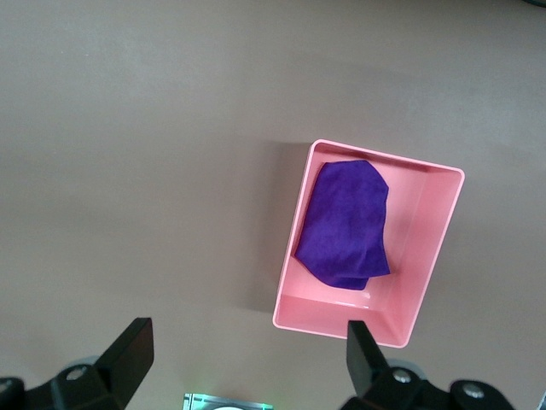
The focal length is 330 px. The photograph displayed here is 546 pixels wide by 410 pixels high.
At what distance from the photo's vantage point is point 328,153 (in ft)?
1.92

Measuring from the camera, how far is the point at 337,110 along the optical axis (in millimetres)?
571

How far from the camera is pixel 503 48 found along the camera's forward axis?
1.799ft

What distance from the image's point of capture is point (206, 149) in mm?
584

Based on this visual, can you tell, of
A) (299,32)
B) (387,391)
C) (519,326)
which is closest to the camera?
(387,391)

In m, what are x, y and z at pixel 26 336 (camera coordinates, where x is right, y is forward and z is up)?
(-0.510, 0.671, -0.268)

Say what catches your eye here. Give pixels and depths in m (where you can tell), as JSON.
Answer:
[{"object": "cloth", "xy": [345, 225], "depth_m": 0.603}, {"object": "bin", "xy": [341, 318]}]

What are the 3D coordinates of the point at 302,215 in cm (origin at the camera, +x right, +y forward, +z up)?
(5.1, 61.6, -1.7)

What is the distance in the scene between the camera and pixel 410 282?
590mm

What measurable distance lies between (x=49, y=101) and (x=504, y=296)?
3.050 feet

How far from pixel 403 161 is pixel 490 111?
6.73 inches

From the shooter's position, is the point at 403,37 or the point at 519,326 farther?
the point at 519,326

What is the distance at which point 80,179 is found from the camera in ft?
1.95

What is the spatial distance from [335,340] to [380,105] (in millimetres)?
468

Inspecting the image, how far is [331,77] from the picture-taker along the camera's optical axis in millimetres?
558

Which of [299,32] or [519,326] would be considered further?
[519,326]

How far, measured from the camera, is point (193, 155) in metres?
0.59

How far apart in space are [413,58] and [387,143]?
0.473 feet
